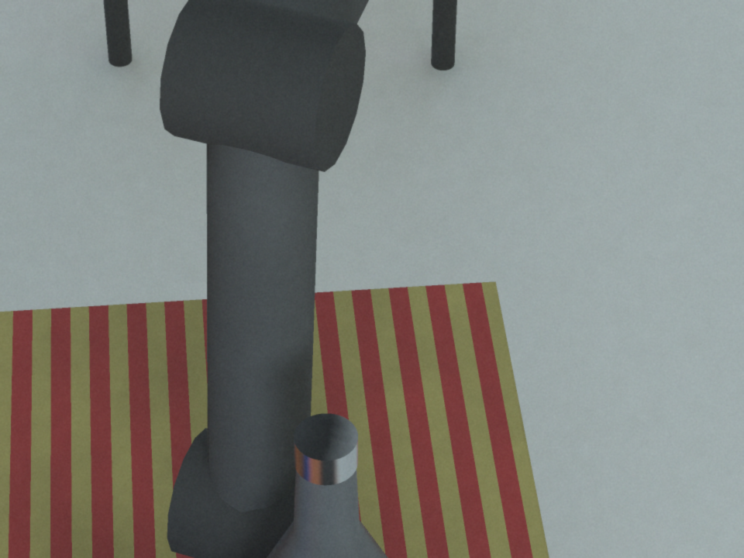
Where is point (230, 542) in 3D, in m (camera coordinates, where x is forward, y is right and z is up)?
(1.232, -0.074, -0.137)

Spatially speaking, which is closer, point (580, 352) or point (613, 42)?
point (580, 352)

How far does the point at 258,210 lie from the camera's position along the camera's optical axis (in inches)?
43.51

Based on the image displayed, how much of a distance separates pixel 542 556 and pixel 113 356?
321 mm

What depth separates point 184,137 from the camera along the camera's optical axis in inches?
43.28

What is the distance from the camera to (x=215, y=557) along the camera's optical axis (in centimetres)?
124.5

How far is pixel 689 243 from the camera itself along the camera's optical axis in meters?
2.565

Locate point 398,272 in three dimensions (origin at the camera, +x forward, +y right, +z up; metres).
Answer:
(2.529, 0.029, 0.007)

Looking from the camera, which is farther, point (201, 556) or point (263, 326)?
point (201, 556)

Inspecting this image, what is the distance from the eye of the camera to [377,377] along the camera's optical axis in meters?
1.546

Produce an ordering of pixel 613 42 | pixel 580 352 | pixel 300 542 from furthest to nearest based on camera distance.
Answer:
pixel 613 42 > pixel 580 352 > pixel 300 542

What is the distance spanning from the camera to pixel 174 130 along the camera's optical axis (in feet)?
3.568

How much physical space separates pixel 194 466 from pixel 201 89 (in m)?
0.252

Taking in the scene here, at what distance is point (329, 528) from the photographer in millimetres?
1121

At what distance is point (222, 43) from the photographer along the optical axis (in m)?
1.063

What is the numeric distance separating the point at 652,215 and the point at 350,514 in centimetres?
152.1

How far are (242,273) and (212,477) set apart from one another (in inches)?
5.80

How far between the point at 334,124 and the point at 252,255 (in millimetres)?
81

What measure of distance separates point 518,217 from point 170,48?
60.97 inches

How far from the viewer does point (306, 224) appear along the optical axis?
1.124m

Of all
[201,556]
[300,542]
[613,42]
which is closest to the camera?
[300,542]

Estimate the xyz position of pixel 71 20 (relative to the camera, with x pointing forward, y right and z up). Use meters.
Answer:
(2.843, -0.361, 0.311)
